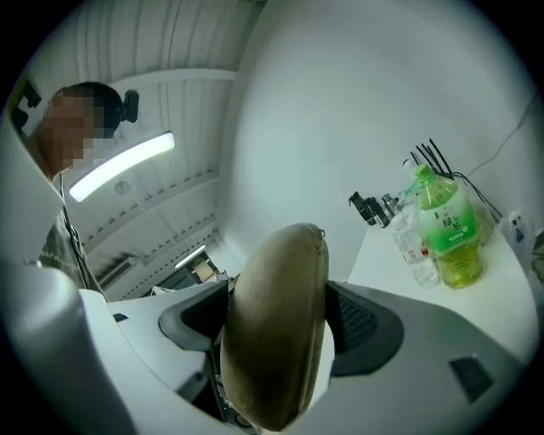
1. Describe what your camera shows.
A tan, rounded oblong object is held between dark gripper jaws, with bottles on a white surface to the right, a person at the left and lights on the ceiling above.
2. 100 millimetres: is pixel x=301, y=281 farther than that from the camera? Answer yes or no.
no
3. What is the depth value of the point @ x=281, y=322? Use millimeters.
71 millimetres
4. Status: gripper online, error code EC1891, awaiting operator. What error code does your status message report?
EC1891
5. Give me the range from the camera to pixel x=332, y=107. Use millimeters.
665 millimetres
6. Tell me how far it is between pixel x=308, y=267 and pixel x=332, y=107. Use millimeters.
1060 millimetres
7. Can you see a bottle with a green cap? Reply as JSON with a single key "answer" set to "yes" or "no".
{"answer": "yes"}
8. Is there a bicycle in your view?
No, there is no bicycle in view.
